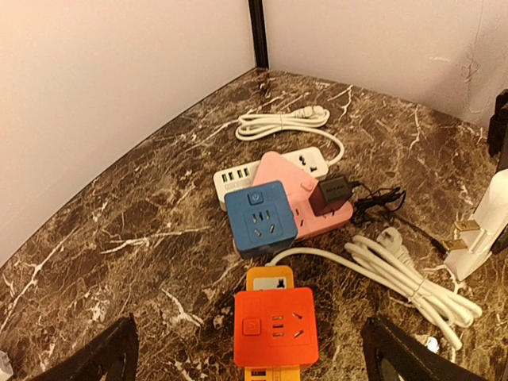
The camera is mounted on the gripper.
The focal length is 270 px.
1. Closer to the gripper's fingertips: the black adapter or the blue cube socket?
The blue cube socket.
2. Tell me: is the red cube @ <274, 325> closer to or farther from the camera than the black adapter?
Closer.
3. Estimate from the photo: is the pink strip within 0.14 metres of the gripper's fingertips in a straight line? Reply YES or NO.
NO.
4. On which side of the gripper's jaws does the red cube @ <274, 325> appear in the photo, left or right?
Right.
